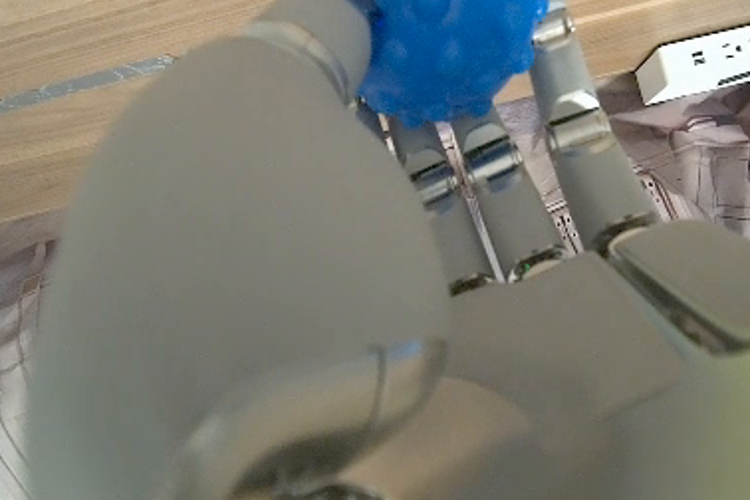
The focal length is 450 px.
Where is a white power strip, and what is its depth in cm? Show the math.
Location: (703, 64)
Endpoints: (706, 37), (718, 89)
Size in the image = √((718 − 706)² + (89 − 37)²) = 53 px
Real size ≈ 6.2 cm
Distance = focal length × real size / size in the image = 450 × 6.2 / 53 = 52.6 cm
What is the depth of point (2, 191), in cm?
50.2
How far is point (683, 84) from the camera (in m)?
0.51
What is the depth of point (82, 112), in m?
0.37
